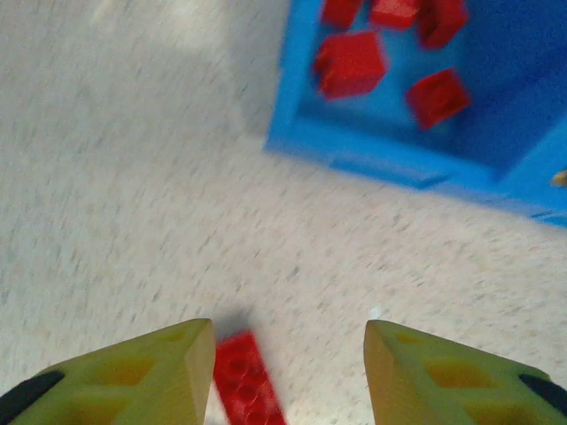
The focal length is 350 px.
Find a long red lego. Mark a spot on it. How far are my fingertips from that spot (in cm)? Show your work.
Where the fingertips would meet: at (288, 338), depth ≈ 9.3 cm
Long red lego: at (246, 393), depth ≈ 20.6 cm
Forward = object depth - fingertip depth = 20.6 - 9.3 = 11.3 cm
Right of the fingertips ≈ -2.3 cm
Down from the fingertips ≈ 7.5 cm
Distance = sqrt(forward^2 + right^2 + down^2) = sqrt(11.3^2 + (-2.3)^2 + 7.5^2) = 13.8 cm
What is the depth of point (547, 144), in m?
0.179
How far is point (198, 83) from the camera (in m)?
0.253
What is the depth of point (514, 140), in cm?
19.9
